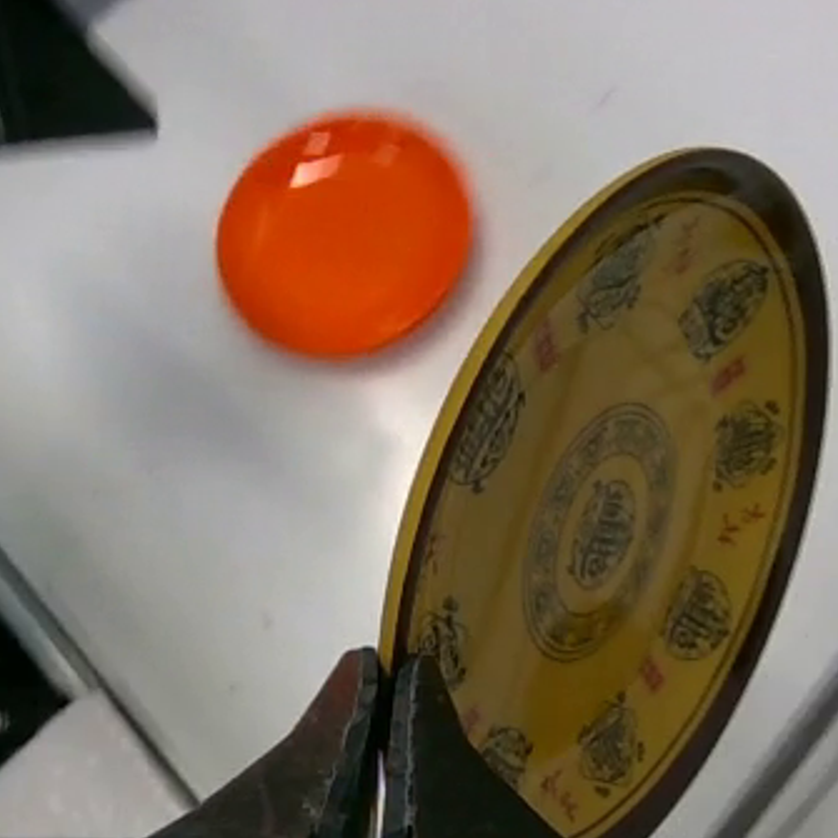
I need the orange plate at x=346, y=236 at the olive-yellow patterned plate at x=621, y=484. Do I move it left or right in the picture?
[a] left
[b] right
[b] right
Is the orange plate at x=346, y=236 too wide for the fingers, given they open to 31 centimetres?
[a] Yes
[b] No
[b] No
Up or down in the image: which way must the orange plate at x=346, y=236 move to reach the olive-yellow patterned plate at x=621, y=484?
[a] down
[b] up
[a] down
